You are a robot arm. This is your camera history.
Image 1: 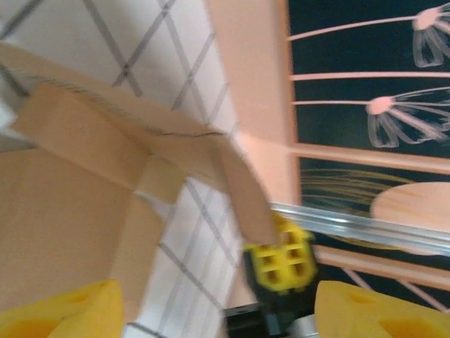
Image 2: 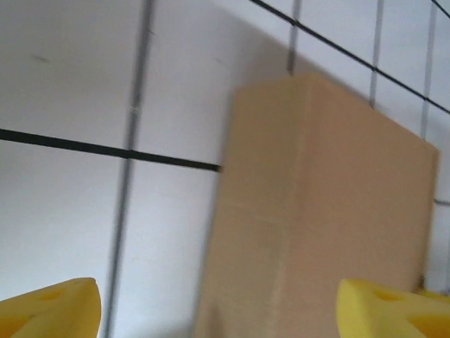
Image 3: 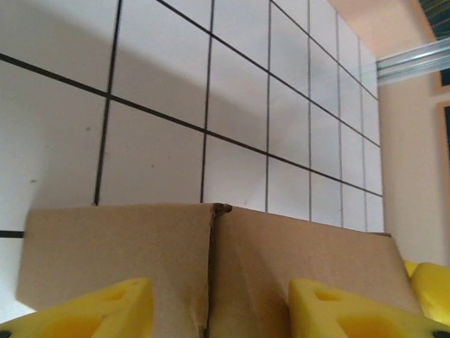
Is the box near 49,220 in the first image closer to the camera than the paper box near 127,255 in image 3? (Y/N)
N
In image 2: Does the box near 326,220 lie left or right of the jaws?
right
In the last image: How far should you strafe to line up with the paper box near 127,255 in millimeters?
34 to the left
